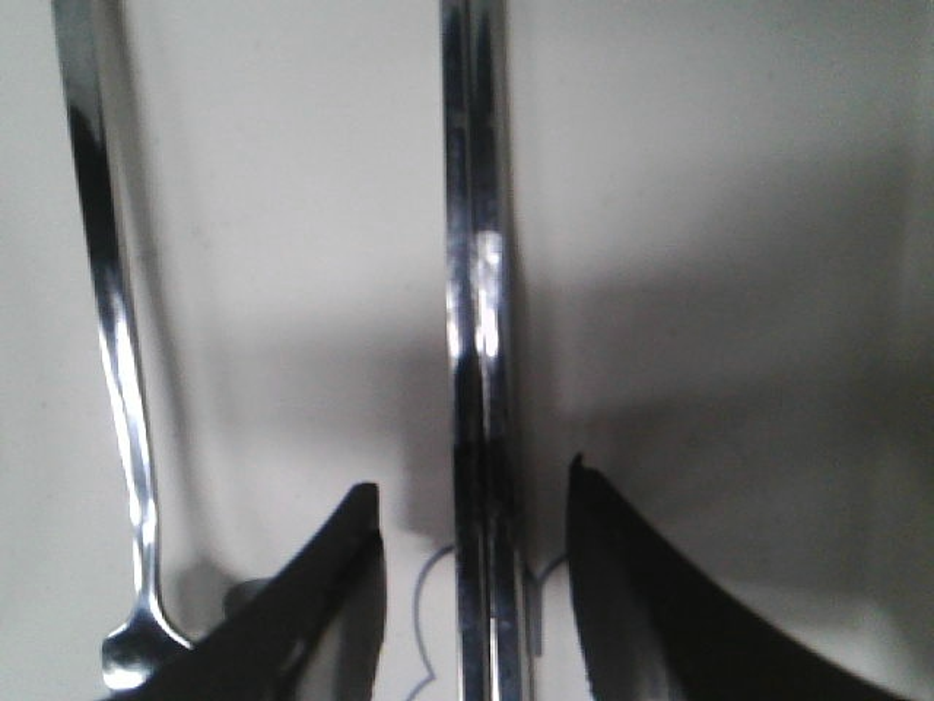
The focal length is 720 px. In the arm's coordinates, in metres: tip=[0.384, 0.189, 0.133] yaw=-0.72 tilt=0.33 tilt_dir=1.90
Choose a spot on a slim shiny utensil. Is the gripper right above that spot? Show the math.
Slim shiny utensil: at (491, 619)
Spot straight below the gripper: (498, 500)
Error right in the image ≈ -0.002 m
Error up in the image ≈ -0.025 m
Image right, in the arm's axes = (cos(yaw), sin(yaw)) = (cos(-0.72), sin(-0.72)) = (0.752, -0.659)
Image up, in the arm's axes = (-sin(yaw), cos(yaw)) = (0.659, 0.752)
Move = error right × image right + error up × image up = -0.002 × (0.752, -0.659) + (-0.025) × (0.659, 0.752) = (-0.018, -0.017) m
Goal = tip + move = (0.384, 0.189) + (-0.018, -0.017) = (0.366, 0.172) m
Length of the move = √((-0.018)² + (-0.017)²) = 0.025 m
Lined up (within 0.02 m)? 0.025 ≥ 0.02, so no
